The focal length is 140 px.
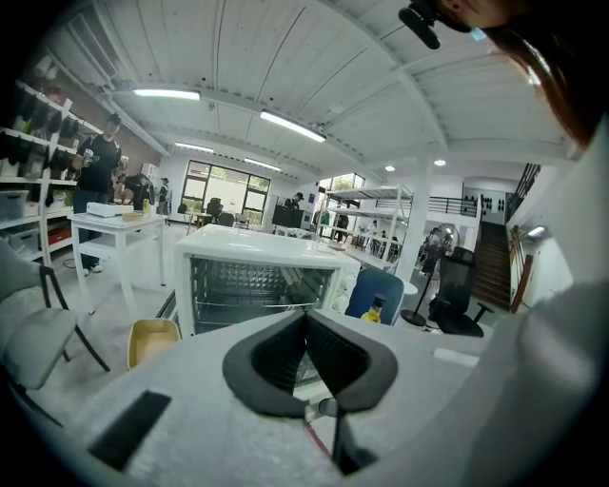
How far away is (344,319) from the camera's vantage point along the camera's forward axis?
0.283ft

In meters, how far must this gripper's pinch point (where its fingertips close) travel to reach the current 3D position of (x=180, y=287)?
0.261

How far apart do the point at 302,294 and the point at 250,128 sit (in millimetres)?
3873

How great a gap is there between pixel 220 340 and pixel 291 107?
3046 millimetres

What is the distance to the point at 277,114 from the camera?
5.938ft

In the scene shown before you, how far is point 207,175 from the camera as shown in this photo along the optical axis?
13.877 feet

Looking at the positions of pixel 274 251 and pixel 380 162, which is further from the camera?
pixel 380 162

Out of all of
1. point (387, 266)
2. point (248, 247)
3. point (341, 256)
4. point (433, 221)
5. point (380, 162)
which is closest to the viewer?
point (248, 247)

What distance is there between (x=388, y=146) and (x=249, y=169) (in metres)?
4.285

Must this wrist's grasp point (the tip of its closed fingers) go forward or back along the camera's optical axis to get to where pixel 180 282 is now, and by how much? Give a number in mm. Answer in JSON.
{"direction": "forward", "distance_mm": 98}

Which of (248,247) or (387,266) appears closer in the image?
(248,247)

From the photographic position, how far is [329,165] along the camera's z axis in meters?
4.278

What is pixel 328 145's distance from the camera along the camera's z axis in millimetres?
2722

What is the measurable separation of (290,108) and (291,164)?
7.543ft

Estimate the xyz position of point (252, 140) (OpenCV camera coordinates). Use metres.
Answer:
(-1.419, -2.705, 3.371)

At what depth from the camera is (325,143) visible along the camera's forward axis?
268.1 centimetres

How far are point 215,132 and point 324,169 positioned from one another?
348.0cm

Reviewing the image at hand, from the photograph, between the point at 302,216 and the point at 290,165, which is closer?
the point at 302,216

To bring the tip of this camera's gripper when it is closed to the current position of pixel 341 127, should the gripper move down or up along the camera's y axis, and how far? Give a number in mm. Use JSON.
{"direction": "up", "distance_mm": 2186}

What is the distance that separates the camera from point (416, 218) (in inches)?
81.16

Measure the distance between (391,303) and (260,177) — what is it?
5.198 m

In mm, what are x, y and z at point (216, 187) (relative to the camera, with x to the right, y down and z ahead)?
(-3015, -1740, 4334)

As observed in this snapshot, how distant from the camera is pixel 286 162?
4240 mm

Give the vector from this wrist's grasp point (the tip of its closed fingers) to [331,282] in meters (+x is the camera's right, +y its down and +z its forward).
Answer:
(0.063, 0.060, 0.247)

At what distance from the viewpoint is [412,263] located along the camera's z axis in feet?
6.763

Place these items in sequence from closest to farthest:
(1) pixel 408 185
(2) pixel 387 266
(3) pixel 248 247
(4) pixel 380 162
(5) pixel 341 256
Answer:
(3) pixel 248 247 < (5) pixel 341 256 < (2) pixel 387 266 < (4) pixel 380 162 < (1) pixel 408 185

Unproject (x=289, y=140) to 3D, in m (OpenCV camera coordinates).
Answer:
(-0.362, -2.454, 3.164)
